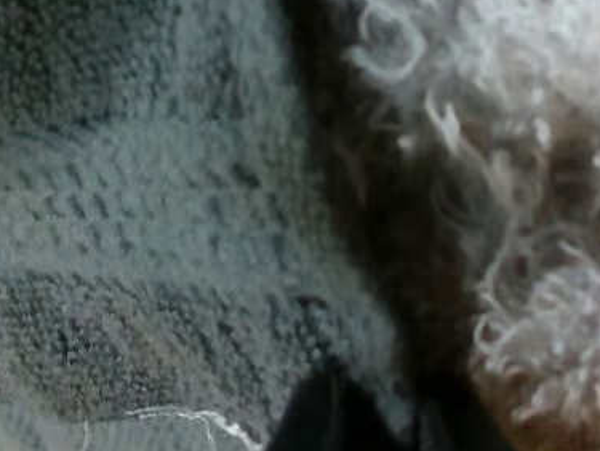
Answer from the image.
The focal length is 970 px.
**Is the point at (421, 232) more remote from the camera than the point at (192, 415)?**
no

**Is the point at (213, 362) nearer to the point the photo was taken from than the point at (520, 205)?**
no

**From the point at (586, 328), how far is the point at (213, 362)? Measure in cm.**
6.5

